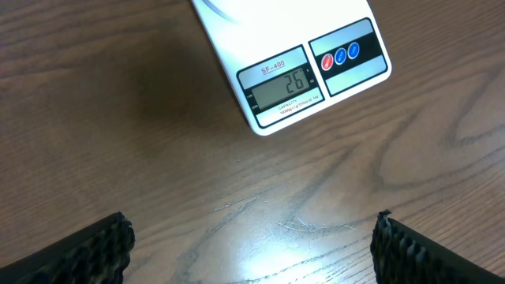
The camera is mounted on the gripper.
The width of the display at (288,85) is 0.020m.
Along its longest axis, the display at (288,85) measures 0.051m.
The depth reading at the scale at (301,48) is 0.233m.
